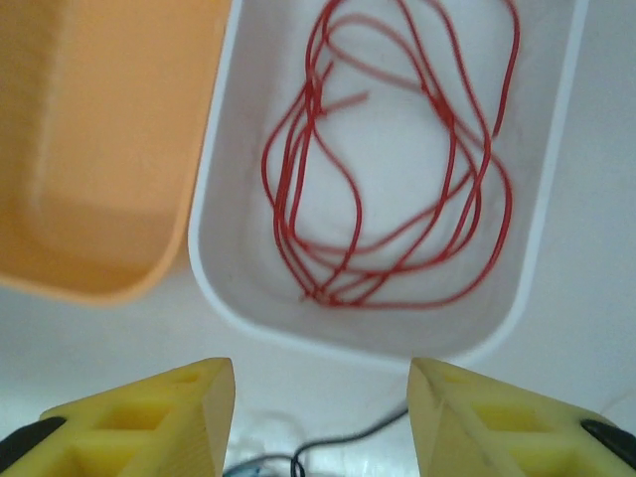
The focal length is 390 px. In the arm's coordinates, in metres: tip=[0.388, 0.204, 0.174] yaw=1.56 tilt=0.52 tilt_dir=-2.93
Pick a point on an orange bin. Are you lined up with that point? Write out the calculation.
Orange bin: pixel (106, 81)
Going straight down, the gripper lands at: (351, 302)
Error right in the image: about -0.171 m
Error up in the image: about 0.149 m
Image right, in the arm's axes = (cos(yaw), sin(yaw)) = (cos(1.56), sin(1.56)) = (0.011, 1.000)
Image up, in the arm's axes = (-sin(yaw), cos(yaw)) = (-1.000, 0.011)
Move = error right * image right + error up * image up = -0.171 * (0.011, 1.000) + 0.149 * (-1.000, 0.011) = (-0.151, -0.169) m
Target = tip + move = (0.388, 0.204) + (-0.151, -0.169) = (0.237, 0.035) m
Length of the move = sqrt((-0.151)^2 + (-0.169)^2) = 0.227 m
Lined up (within 0.02 m)? 0.227 >= 0.02, so no
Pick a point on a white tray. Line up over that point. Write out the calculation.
White tray: pixel (241, 273)
Going straight down, the gripper lands at: (351, 302)
Error right in the image: about -0.066 m
Error up in the image: about 0.017 m
Image right, in the arm's axes = (cos(yaw), sin(yaw)) = (cos(1.56), sin(1.56)) = (0.011, 1.000)
Image up, in the arm's axes = (-sin(yaw), cos(yaw)) = (-1.000, 0.011)
Move = error right * image right + error up * image up = -0.066 * (0.011, 1.000) + 0.017 * (-1.000, 0.011) = (-0.018, -0.066) m
Target = tip + move = (0.388, 0.204) + (-0.018, -0.066) = (0.370, 0.138) m
Length of the move = sqrt((-0.018)^2 + (-0.066)^2) = 0.068 m
Lined up to begin with (within 0.02 m)? 0.068 >= 0.02, so no
